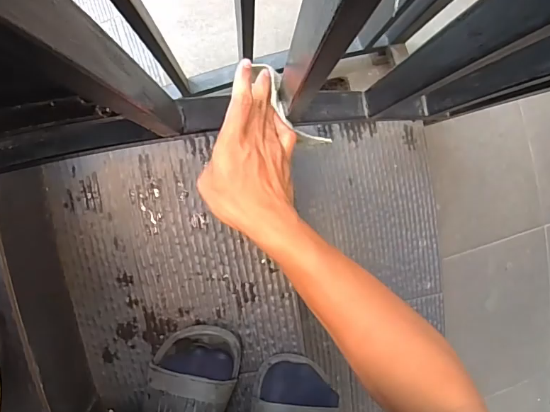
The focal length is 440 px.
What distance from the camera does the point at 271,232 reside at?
37.2 centimetres

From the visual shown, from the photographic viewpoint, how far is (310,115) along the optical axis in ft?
1.651

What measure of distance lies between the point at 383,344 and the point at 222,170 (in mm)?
201

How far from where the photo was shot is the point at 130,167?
543 mm

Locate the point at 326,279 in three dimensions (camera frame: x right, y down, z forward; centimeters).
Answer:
(4.2, 5.9, 35.2)

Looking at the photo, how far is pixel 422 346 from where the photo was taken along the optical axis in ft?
1.054

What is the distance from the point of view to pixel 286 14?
2.964 feet

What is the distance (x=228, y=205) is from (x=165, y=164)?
0.192m

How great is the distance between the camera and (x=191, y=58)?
88.7 cm

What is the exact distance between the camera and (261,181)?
384 mm

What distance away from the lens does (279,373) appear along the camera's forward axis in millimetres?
535

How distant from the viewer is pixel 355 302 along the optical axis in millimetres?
341

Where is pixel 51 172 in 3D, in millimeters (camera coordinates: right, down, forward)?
(-295, -53, 532)

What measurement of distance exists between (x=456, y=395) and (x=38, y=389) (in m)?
0.406

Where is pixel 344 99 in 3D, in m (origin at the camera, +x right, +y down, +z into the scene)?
(0.088, -0.134, 0.533)
